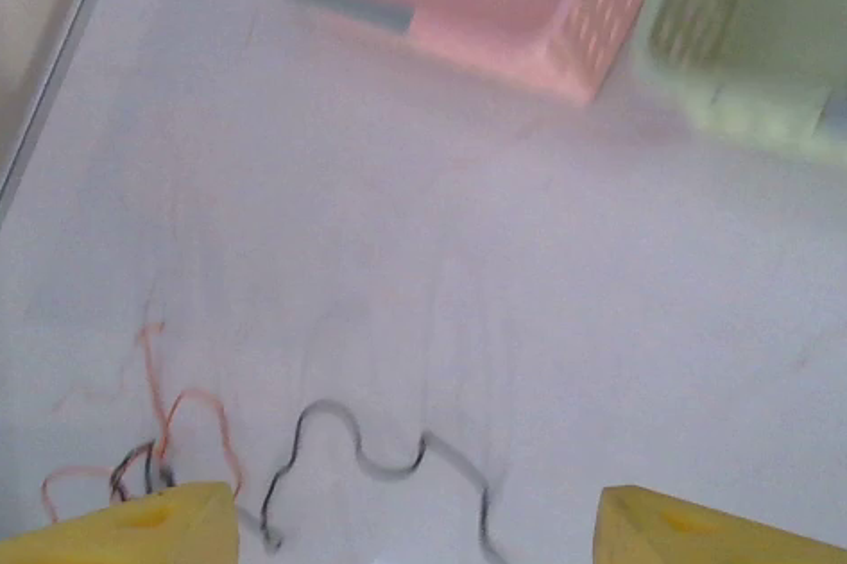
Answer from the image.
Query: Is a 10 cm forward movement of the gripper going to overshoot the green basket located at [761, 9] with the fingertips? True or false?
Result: False
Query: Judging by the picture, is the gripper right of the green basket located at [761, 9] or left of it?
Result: left
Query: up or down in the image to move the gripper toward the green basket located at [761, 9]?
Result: up
